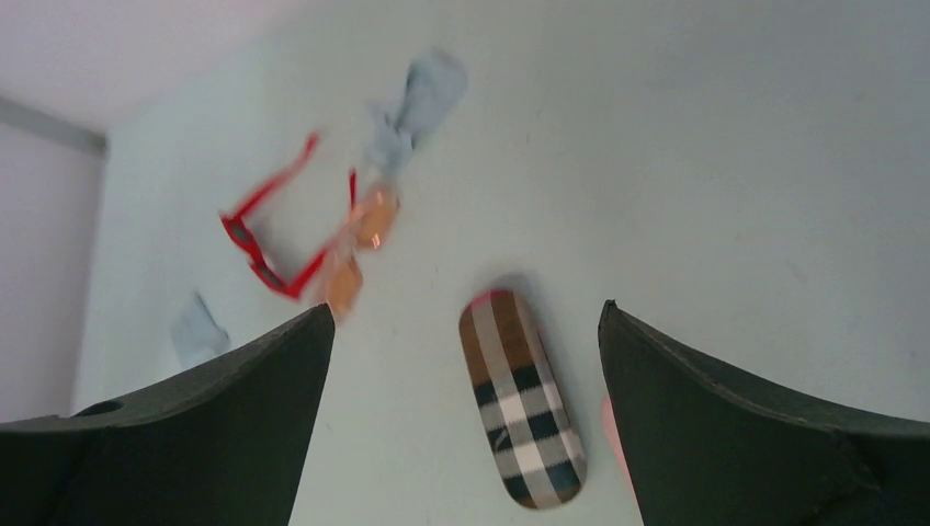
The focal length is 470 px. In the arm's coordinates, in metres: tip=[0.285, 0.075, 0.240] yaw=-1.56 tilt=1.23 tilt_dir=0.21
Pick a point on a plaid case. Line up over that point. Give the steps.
Plaid case: at (534, 441)
Where the gripper would land: (619, 364)
Offset right in the image: about -0.053 m
Offset up in the image: about -0.051 m
Image right, in the arm's axes = (cos(yaw), sin(yaw)) = (cos(-1.56), sin(-1.56)) = (0.011, -1.000)
Image up, in the arm's axes = (-sin(yaw), cos(yaw)) = (1.000, 0.011)
Move = offset right * image right + offset up * image up = -0.053 * (0.011, -1.000) + (-0.051) * (1.000, 0.011) = (-0.052, 0.052) m
Goal = tip + move = (0.285, 0.075) + (-0.052, 0.052) = (0.233, 0.127) m
Length of the move = sqrt((-0.052)^2 + 0.052^2) = 0.074 m
Lined up to begin with (within 0.02 m)? 0.074 >= 0.02, so no
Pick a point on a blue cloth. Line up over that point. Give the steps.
Blue cloth: at (437, 79)
Where the gripper would land: (619, 364)
Offset right in the image: about -0.149 m
Offset up in the image: about 0.285 m
Image right, in the arm's axes = (cos(yaw), sin(yaw)) = (cos(-1.56), sin(-1.56)) = (0.011, -1.000)
Image up, in the arm's axes = (-sin(yaw), cos(yaw)) = (1.000, 0.011)
Move = offset right * image right + offset up * image up = -0.149 * (0.011, -1.000) + 0.285 * (1.000, 0.011) = (0.283, 0.152) m
Goal = tip + move = (0.285, 0.075) + (0.283, 0.152) = (0.568, 0.227) m
Length of the move = sqrt(0.283^2 + 0.152^2) = 0.321 m
Lined up to begin with (within 0.02 m)? 0.321 >= 0.02, so no
